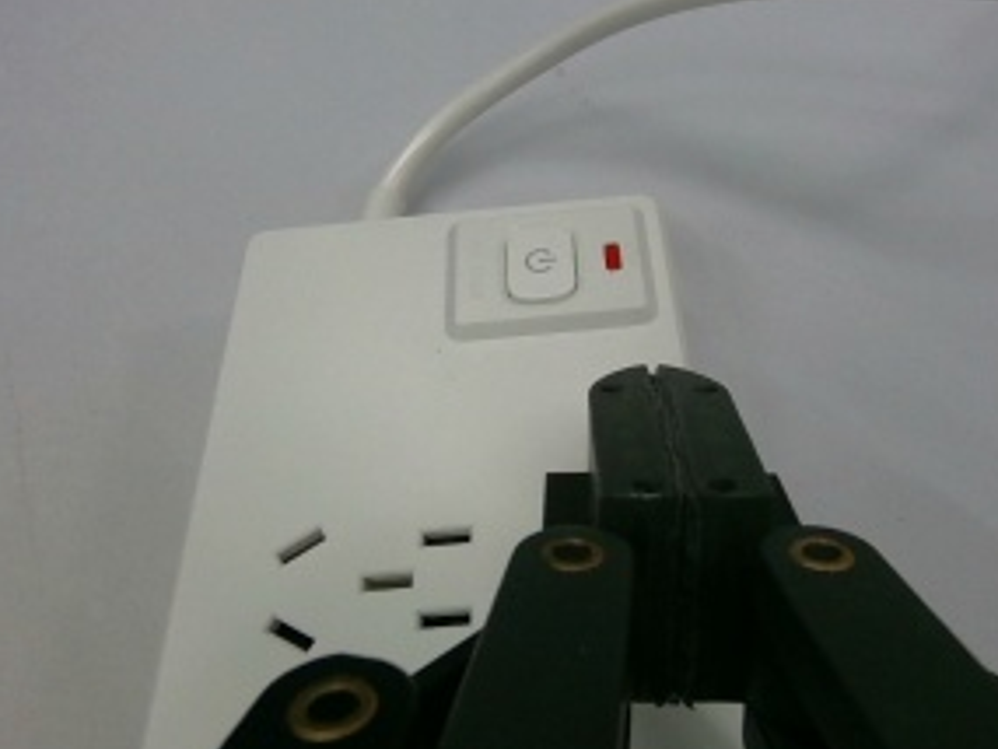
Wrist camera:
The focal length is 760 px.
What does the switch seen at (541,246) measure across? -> Somewhere near 1.3 cm.
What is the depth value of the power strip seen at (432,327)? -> Roughly 14.0 cm from the viewpoint.
